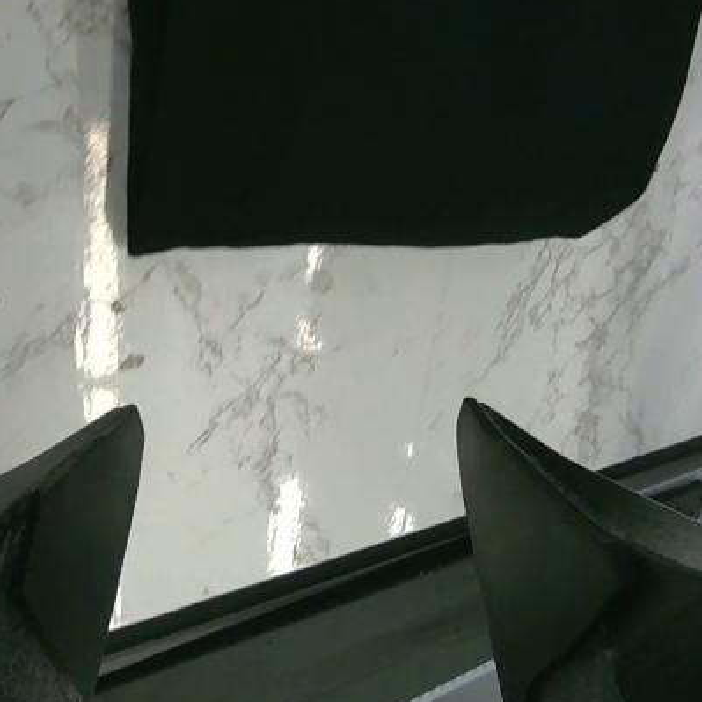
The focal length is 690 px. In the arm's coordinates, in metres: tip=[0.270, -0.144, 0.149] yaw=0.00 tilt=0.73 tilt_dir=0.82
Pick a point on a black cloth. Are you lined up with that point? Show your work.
Black cloth: pixel (358, 74)
Going straight down, the gripper lands at: (104, 267)
Error right in the image ≈ 0.106 m
Error up in the image ≈ 0.068 m
Image right, in the arm's axes = (cos(yaw), sin(yaw)) = (cos(0.00), sin(0.00)) = (1.000, 0.000)
Image up, in the arm's axes = (-sin(yaw), cos(yaw)) = (0.000, 1.000)
Move = error right · image right + error up · image up = 0.106 · (1.000, 0.000) + 0.068 · (0.000, 1.000) = (0.106, 0.068) m
Goal = tip + move = (0.270, -0.144) + (0.106, 0.068) = (0.376, -0.076) m
Length of the move = √(0.106² + 0.068²) = 0.126 m
Lined up (within 0.02 m)? 0.126 ≥ 0.02, so no
